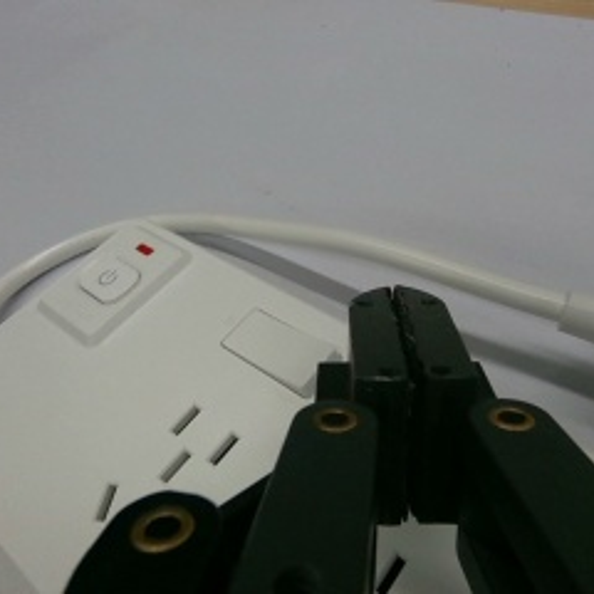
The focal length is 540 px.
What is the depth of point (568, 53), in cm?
25.0
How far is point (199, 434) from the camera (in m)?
0.12
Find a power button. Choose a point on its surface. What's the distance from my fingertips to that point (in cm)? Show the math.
Where the fingertips would meet: pixel (388, 328), depth ~ 11.2 cm
Power button: pixel (107, 278), depth ~ 15.3 cm
Ahead = object depth - fingertip depth = 15.3 - 11.2 = 4.1 cm
Right of the fingertips ~ -7.7 cm
Down from the fingertips ~ -1.2 cm
Straight-line distance = sqrt(ahead**2 + right**2 + down**2) = sqrt(4.1**2 + (-7.7)**2 + (-1.2)**2) = 8.8 cm
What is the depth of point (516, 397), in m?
0.14
